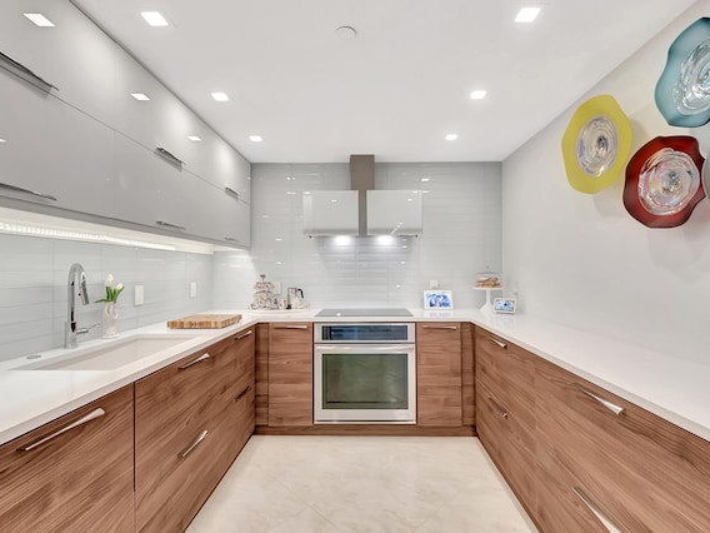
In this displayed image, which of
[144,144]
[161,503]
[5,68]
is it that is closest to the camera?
[5,68]

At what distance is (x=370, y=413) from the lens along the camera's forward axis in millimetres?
2802

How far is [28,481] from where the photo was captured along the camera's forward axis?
92 cm

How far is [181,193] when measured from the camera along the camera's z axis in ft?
7.28

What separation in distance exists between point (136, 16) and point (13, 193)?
89 cm

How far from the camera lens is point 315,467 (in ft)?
7.79

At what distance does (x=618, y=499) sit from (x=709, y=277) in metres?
0.89

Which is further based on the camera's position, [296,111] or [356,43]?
[296,111]

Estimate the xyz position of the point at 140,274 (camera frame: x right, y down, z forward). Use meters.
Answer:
(-1.41, 0.05, 2.44)

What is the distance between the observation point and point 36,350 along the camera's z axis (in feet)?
5.37

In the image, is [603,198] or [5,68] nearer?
[5,68]

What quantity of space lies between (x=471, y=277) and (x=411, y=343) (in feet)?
3.50

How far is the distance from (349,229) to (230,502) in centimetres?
210

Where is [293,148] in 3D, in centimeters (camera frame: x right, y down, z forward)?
(-52, -100, 309)

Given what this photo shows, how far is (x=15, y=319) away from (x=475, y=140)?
299 centimetres

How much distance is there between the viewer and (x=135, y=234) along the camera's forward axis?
220 centimetres

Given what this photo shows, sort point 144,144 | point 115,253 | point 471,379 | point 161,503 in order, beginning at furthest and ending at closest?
point 471,379, point 115,253, point 144,144, point 161,503

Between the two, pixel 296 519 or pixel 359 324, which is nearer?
pixel 296 519

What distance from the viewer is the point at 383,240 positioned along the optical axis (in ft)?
11.5

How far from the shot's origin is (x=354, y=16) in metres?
1.49

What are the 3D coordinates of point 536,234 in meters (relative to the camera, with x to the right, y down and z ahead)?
(1.38, -0.24, 2.72)

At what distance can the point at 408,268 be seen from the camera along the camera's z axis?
3.49 metres

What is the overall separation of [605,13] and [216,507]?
9.71 ft
